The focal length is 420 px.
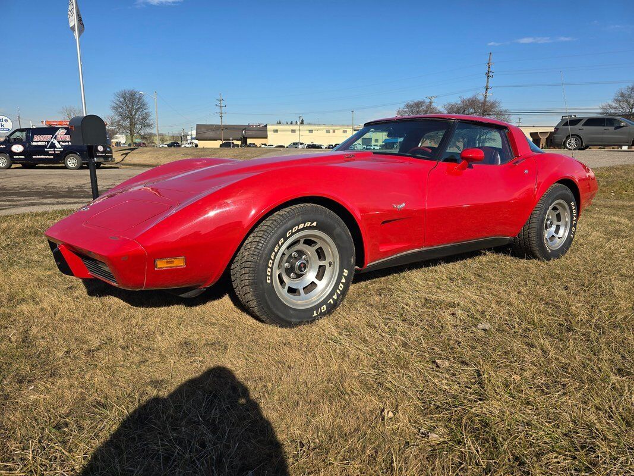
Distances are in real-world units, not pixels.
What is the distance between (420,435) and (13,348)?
2.06 m

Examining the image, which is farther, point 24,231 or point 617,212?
point 617,212

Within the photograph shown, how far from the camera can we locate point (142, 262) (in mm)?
2068

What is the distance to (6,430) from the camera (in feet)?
5.08

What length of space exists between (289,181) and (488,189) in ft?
5.84

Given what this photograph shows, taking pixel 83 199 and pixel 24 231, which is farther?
pixel 83 199

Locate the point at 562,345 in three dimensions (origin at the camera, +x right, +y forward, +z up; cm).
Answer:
(129, 218, -56)

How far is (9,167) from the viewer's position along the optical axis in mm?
17094

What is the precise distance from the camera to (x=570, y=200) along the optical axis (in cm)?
410

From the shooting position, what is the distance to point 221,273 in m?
2.30

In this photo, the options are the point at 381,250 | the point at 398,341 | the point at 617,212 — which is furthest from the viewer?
the point at 617,212

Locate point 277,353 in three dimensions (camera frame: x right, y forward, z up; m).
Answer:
(-0.20, 2.12, -0.59)

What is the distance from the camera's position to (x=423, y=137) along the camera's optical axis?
3.39 meters

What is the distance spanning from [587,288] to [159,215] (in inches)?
116

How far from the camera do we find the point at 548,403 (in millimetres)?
1689

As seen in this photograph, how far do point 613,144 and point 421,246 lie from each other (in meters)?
19.6

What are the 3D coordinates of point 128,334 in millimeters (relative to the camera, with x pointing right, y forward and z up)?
(-1066, 2352, -546)

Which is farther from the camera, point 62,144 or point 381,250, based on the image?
point 62,144

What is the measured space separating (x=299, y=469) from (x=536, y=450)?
829 millimetres

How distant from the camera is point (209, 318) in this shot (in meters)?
2.57

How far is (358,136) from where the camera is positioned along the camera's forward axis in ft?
12.7

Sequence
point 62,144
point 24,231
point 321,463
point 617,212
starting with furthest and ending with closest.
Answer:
point 62,144
point 617,212
point 24,231
point 321,463

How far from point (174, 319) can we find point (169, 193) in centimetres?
77
